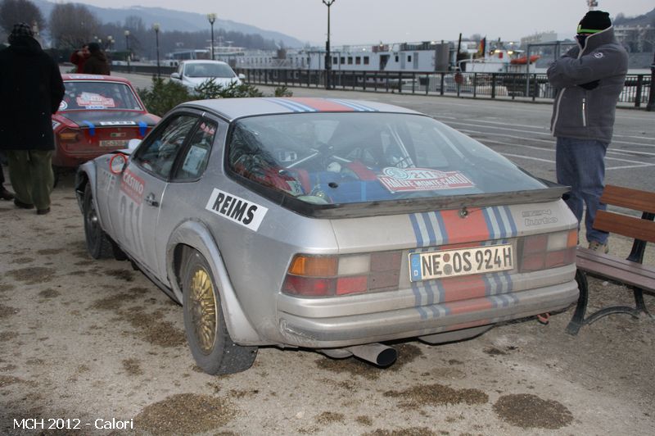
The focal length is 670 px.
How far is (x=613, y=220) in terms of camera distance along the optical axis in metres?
4.73

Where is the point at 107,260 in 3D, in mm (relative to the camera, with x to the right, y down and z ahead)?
(-1957, 375, 5965)

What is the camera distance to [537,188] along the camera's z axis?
3.67 meters

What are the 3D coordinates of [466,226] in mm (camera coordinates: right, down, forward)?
(677, 42, 3271)

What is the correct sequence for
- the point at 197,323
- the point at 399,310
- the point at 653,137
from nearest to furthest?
the point at 399,310 < the point at 197,323 < the point at 653,137

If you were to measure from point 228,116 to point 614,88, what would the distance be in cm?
345

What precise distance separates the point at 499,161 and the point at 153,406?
2416 mm

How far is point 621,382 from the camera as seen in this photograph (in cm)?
374

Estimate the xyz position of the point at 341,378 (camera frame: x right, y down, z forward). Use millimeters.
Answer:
(76, 903, 3779)

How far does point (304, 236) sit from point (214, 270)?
0.67 m

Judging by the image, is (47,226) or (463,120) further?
(463,120)

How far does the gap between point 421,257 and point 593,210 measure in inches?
123

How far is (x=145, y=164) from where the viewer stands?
469 cm

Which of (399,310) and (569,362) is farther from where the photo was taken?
(569,362)

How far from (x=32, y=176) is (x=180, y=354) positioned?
455 cm

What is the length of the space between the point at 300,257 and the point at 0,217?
577 cm

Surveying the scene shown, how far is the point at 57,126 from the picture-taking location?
346 inches

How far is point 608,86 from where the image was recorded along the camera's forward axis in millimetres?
5605

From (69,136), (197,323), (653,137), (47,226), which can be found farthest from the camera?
(653,137)

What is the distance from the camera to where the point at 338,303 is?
3021mm

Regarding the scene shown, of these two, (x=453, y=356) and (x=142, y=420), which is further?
(x=453, y=356)

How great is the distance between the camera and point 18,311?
4672mm
